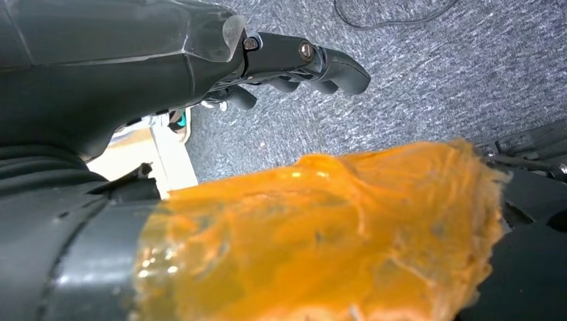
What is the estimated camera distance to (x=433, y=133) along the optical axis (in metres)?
0.63

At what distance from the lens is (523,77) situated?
51.3 cm

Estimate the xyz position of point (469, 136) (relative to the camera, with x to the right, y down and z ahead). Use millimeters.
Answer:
(381, -46, 589)

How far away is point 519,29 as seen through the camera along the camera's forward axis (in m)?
0.51

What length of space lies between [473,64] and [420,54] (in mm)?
105

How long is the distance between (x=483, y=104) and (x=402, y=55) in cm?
19.6

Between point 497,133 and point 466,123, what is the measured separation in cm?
5.6

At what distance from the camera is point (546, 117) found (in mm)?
503

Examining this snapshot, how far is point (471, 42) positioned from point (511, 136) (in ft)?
0.64

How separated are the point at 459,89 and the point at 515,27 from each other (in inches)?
5.15

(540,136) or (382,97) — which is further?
(382,97)

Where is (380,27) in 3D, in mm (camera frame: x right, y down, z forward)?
(223, -305, 666)

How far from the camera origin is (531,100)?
1.677 ft

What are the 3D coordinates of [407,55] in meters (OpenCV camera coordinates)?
(0.275, -0.228, 0.639)

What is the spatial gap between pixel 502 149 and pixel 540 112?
0.08 meters

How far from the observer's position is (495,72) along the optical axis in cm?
53.8

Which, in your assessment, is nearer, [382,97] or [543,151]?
[543,151]

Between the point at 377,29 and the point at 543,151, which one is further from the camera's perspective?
the point at 377,29

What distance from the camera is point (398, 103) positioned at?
0.67 meters

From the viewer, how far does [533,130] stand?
0.51m

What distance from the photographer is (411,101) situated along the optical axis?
0.65 m
